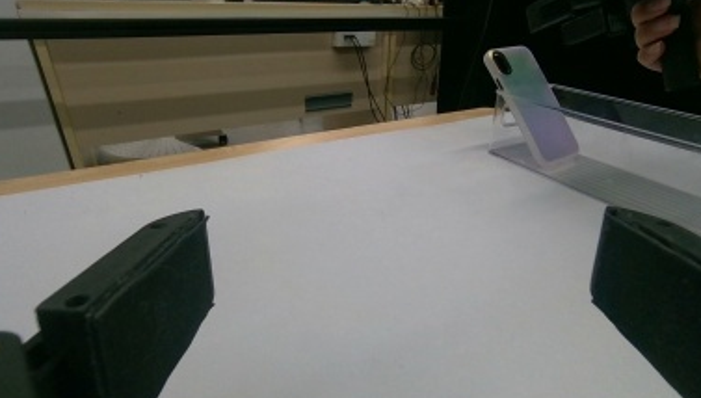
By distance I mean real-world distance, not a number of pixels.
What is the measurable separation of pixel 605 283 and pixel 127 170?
1.576ft

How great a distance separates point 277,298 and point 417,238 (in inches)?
4.58

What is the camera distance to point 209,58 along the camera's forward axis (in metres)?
1.338

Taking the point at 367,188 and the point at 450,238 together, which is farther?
the point at 367,188

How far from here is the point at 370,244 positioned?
298 millimetres

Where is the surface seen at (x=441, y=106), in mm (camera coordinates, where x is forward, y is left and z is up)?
(1522, -346, 349)

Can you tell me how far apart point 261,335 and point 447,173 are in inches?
10.53

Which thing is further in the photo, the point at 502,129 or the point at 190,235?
the point at 502,129

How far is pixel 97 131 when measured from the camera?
127.6 centimetres

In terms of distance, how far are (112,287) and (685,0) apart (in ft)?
1.434

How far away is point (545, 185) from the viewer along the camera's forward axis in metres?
0.396

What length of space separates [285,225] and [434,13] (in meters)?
1.528

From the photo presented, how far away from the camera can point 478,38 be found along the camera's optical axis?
4.501 feet

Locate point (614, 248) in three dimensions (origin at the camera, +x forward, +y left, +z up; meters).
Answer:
(0.089, -0.060, -0.011)

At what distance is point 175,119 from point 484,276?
1.338 meters

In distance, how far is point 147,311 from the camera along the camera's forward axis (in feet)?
0.220

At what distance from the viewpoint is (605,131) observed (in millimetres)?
412

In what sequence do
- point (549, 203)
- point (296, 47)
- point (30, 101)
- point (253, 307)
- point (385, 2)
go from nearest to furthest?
point (253, 307) < point (549, 203) < point (30, 101) < point (296, 47) < point (385, 2)

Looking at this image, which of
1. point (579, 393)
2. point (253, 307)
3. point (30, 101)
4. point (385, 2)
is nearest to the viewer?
point (579, 393)

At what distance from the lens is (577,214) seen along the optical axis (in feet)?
1.124

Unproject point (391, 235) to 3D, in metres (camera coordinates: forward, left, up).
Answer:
(0.311, -0.032, -0.028)

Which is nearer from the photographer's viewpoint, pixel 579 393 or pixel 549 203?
pixel 579 393

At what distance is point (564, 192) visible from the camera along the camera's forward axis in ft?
1.256
